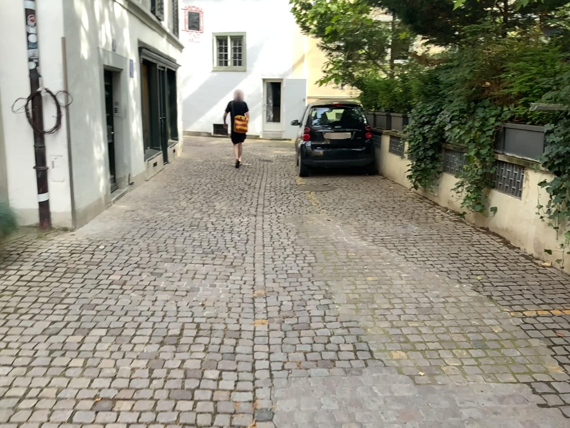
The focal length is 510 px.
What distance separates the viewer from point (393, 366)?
2.95 m

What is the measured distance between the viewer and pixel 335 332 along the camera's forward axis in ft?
11.1

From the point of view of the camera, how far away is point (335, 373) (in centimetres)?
287

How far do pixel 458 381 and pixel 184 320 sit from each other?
5.81 feet

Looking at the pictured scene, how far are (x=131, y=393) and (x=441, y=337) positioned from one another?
1.91 m

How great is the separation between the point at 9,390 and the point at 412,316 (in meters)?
2.53

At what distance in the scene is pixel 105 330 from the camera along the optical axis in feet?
10.8

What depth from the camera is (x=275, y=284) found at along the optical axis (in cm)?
425

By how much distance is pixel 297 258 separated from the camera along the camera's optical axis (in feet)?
16.3

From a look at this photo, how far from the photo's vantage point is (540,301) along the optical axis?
12.8 feet

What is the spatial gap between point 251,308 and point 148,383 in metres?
1.16

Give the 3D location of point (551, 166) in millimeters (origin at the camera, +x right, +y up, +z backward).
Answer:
(2302, 405, -4489)

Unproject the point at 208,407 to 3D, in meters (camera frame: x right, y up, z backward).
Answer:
(-0.38, -0.95, -2.53)

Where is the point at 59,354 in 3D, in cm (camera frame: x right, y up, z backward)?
(-131, -82, -297)

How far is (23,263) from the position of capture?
4488 millimetres

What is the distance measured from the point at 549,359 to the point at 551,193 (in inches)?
75.0

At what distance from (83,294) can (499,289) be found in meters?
3.24

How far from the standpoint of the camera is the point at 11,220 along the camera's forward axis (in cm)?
438
